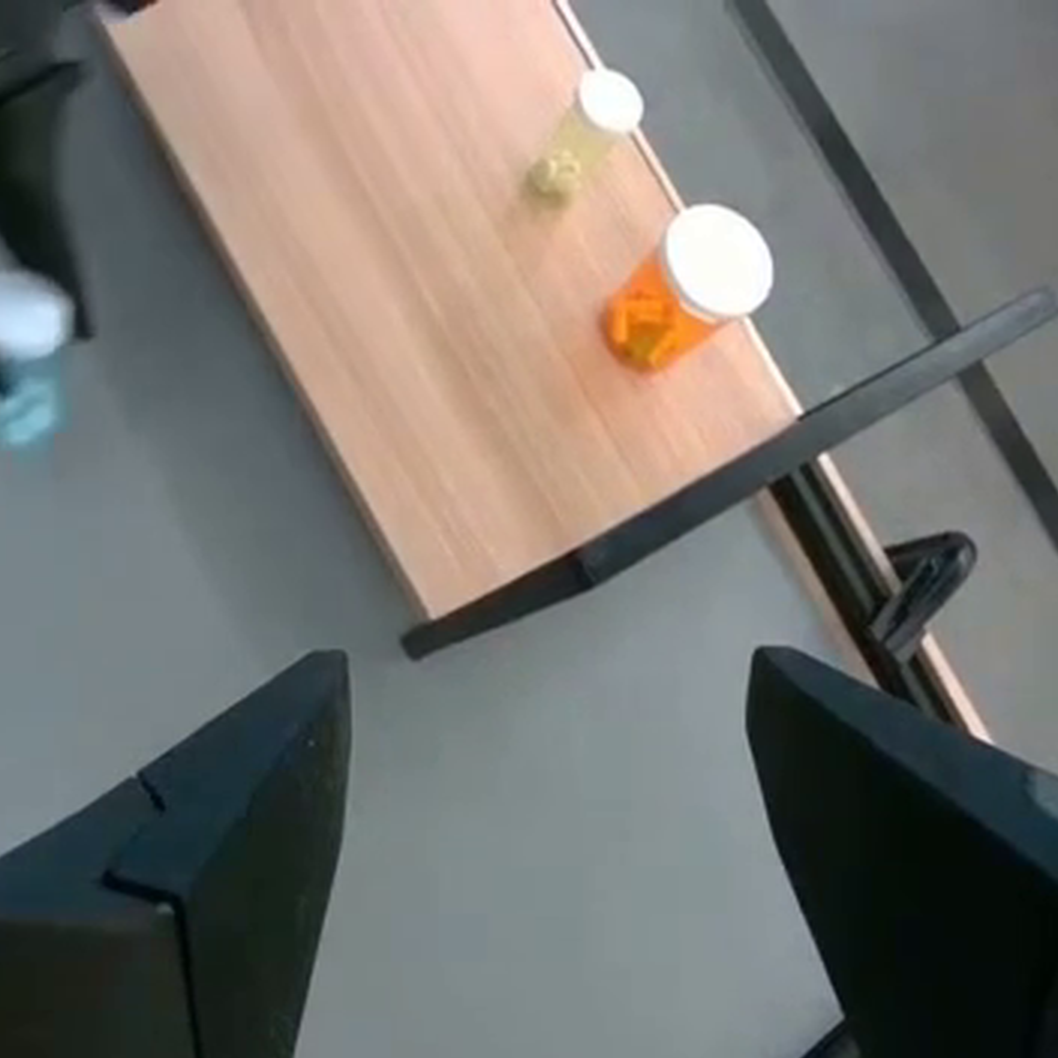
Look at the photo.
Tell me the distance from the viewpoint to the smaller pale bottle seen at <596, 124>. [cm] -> 37.0cm from the camera.
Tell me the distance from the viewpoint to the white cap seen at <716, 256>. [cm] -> 36.3cm from the camera.
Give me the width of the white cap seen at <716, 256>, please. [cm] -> Roughly 4.3cm.
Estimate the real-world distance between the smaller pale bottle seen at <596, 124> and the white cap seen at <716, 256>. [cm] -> Close to 6.8cm.
